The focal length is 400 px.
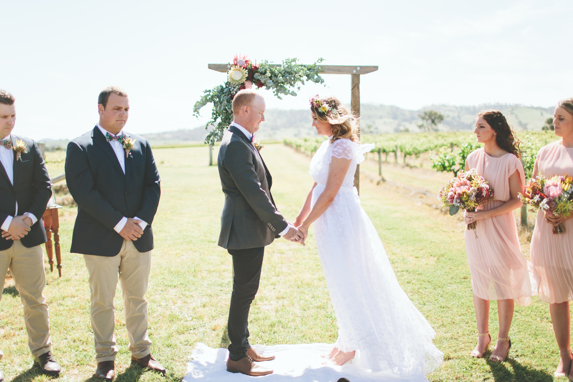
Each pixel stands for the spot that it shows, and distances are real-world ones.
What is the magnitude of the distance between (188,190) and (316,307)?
13.5m

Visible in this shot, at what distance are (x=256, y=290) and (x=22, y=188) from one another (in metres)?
2.18

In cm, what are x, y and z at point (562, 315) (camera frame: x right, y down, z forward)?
(237, 107, 345)

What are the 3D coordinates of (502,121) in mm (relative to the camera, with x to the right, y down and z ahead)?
(1937, -619, 3634)

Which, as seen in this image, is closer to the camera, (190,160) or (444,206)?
(444,206)

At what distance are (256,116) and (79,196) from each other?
1.52 m

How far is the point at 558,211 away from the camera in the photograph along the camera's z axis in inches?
127

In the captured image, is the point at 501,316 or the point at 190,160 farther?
the point at 190,160

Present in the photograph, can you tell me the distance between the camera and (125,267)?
3425 millimetres

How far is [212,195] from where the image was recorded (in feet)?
53.3

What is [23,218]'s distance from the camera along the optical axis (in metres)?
3.31

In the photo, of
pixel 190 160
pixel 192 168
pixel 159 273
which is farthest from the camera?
pixel 190 160

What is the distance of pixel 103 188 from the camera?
3273 millimetres

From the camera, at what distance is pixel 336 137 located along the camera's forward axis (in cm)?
353

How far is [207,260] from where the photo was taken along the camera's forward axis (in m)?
7.12

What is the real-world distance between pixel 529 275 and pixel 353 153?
206 cm

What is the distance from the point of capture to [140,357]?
140 inches

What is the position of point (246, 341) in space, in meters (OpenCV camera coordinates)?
(-0.36, 1.36, 3.62)

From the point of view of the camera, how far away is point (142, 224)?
3.35m

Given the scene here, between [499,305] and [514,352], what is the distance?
1.62 ft

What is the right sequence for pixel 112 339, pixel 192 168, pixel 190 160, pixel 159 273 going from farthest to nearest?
pixel 190 160 → pixel 192 168 → pixel 159 273 → pixel 112 339

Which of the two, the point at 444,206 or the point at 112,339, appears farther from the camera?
the point at 444,206

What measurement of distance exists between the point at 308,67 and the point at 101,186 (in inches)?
104
